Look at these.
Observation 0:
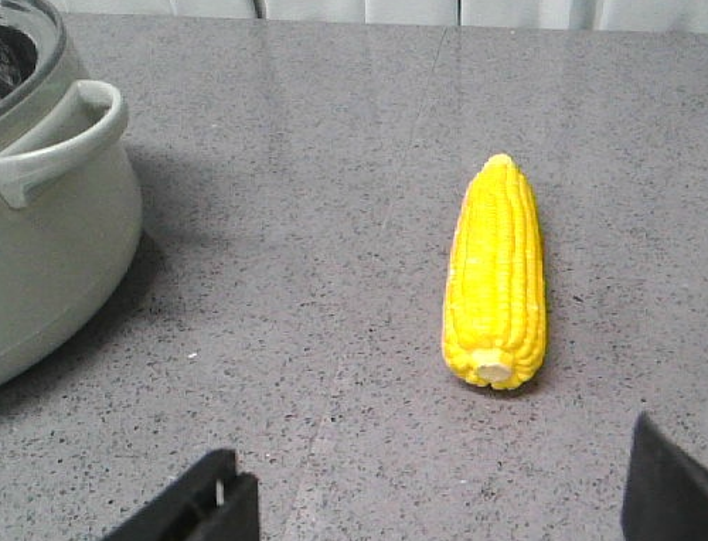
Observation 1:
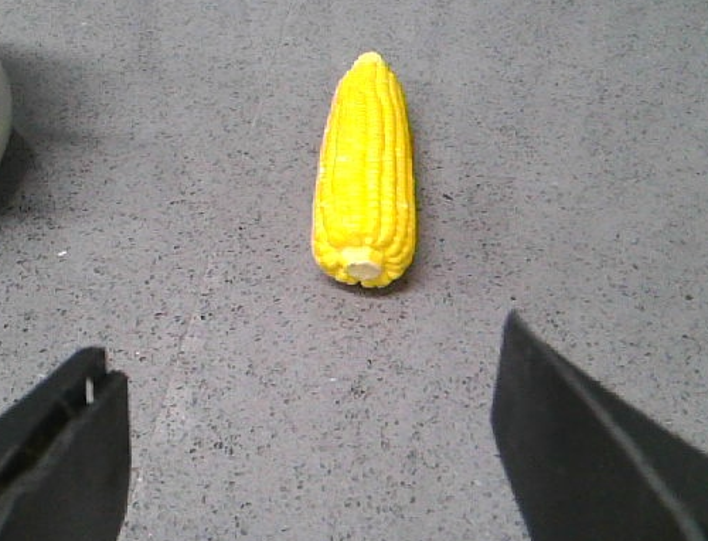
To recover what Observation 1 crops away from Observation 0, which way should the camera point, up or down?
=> Up.
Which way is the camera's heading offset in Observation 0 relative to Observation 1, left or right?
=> Left.
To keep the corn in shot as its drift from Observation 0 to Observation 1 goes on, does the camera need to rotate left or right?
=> Left.
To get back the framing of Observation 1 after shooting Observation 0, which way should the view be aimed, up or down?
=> Down.
